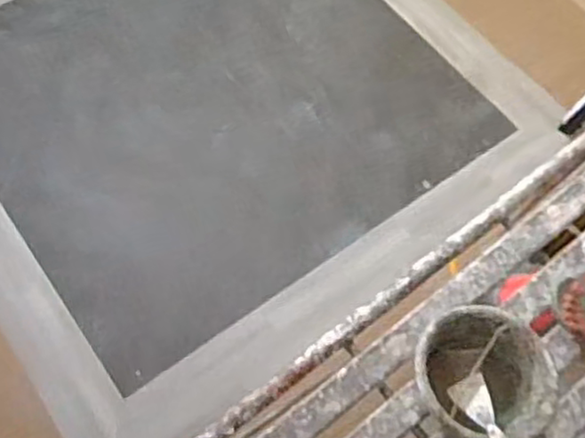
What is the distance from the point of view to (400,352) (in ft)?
4.706

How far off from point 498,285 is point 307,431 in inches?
21.47

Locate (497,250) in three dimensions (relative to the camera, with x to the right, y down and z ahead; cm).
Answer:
(45.9, 7.3, 158.0)

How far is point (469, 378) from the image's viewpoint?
130.3cm

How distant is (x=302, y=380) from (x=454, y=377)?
301mm

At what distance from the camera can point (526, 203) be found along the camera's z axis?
1665 mm

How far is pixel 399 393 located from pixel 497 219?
1.658 feet

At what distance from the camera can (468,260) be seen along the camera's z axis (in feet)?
5.124

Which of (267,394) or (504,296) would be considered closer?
(267,394)

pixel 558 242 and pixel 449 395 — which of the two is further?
pixel 558 242

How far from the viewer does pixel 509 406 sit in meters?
1.302

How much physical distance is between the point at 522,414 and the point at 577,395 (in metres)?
0.203

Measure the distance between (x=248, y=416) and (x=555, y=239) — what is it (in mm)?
834

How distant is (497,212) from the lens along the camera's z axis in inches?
65.29

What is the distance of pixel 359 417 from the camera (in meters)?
1.359

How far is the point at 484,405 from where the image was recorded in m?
1.286

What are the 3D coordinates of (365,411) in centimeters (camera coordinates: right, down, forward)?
(14.3, 38.9, 136.6)

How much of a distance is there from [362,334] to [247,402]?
0.940 feet

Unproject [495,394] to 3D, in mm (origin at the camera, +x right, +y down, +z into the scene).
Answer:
(372, 328, 1291)

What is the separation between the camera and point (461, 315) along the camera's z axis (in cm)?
131.3

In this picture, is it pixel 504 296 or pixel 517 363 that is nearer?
pixel 517 363
